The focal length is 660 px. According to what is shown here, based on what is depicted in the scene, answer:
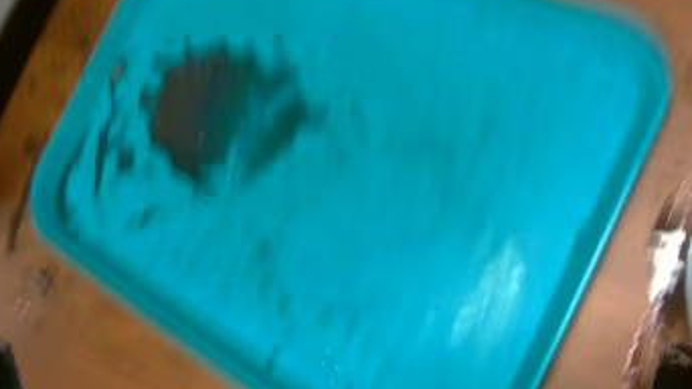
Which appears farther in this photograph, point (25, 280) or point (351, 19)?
point (25, 280)

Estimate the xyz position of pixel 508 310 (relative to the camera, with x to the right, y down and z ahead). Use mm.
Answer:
(93, 66, 386)

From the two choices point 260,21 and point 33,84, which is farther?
point 33,84

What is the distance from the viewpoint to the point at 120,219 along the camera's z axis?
508 millimetres

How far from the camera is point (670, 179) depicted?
0.366 m

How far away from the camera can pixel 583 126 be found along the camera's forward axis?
385mm

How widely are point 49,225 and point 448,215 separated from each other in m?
0.321

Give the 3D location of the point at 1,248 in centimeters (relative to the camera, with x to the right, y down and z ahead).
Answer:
(-29.4, 4.5, 55.6)

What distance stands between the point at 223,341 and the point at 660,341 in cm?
26.8

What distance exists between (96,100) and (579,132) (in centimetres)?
37.9

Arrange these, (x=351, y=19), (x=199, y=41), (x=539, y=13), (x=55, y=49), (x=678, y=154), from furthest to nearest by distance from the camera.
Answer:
(x=55, y=49) → (x=199, y=41) → (x=351, y=19) → (x=539, y=13) → (x=678, y=154)

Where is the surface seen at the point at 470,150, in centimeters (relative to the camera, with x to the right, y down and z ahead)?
(7.7, -2.7, 40.9)

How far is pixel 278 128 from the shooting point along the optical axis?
18.28 inches

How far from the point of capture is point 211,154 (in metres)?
0.484

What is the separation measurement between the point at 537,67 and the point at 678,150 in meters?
0.093

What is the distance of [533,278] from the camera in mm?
384

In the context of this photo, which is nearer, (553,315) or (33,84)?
(553,315)

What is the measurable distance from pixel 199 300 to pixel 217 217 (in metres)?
0.059

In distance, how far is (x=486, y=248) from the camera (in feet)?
1.299

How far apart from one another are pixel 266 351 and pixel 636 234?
0.784 feet

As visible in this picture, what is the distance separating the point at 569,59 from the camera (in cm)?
39.4

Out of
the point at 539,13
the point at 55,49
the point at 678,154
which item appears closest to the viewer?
the point at 678,154

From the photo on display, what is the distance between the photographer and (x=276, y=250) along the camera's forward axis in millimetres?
449
